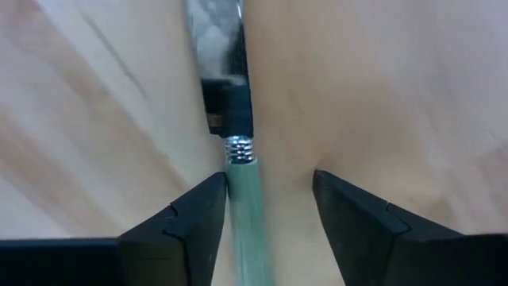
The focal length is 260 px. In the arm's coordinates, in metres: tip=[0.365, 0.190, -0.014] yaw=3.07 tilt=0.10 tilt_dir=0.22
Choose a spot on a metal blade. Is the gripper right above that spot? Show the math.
Metal blade: at (218, 48)
Going straight down, the gripper lands at: (277, 185)
Offset right in the picture ≈ -0.019 m
Offset up in the picture ≈ 0.055 m
Picture right, in the arm's axes = (cos(yaw), sin(yaw)) = (cos(3.07), sin(3.07)) = (-0.997, 0.072)
Picture up, in the arm's axes = (-sin(yaw), cos(yaw)) = (-0.072, -0.997)
Move = offset right × picture right + offset up × picture up = -0.019 × (-0.997, 0.072) + 0.055 × (-0.072, -0.997) = (0.015, -0.056) m
Target = tip + move = (0.365, 0.190) + (0.015, -0.056) = (0.380, 0.134) m
Length of the move = √(0.015² + (-0.056)²) = 0.058 m
Lined up (within 0.02 m)? 0.058 ≥ 0.02, so no
